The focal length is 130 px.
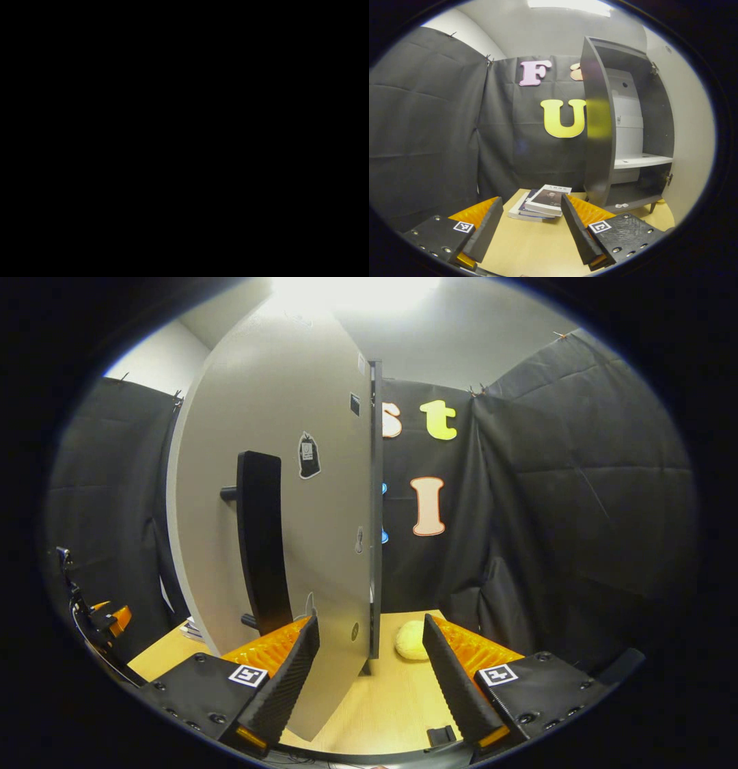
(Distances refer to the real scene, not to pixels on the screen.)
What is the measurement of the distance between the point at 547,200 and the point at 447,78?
1008 millimetres

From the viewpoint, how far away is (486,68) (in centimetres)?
85.6

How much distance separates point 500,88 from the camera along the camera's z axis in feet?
2.851

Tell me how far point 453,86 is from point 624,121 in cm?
110.3

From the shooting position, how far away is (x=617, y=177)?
0.604 m

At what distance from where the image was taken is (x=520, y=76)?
2.936 ft

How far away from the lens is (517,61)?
0.907 m

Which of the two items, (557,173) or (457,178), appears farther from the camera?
(557,173)

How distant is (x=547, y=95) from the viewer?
0.887m

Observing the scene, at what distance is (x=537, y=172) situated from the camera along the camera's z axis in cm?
83.9

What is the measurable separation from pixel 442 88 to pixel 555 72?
34.29 inches

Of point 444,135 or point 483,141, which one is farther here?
point 483,141

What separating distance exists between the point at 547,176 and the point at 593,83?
0.715 m

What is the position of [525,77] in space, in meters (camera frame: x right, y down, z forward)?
(-0.217, -0.583, 0.894)

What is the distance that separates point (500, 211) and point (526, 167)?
747mm

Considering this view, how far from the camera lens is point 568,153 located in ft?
2.739

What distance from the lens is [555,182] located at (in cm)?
83.2

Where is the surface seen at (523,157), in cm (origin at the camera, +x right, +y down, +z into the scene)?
(-21.2, 15.5, 84.4)

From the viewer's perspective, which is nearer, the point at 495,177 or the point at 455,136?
the point at 455,136

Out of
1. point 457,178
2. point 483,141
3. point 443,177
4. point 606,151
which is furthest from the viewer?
point 483,141

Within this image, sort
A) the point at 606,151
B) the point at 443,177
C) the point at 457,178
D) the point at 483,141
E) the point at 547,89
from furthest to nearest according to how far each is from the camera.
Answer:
the point at 547,89, the point at 483,141, the point at 457,178, the point at 443,177, the point at 606,151

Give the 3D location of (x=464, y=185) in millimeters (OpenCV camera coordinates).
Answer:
(-577, 364, 603)

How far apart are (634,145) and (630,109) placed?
0.241 meters
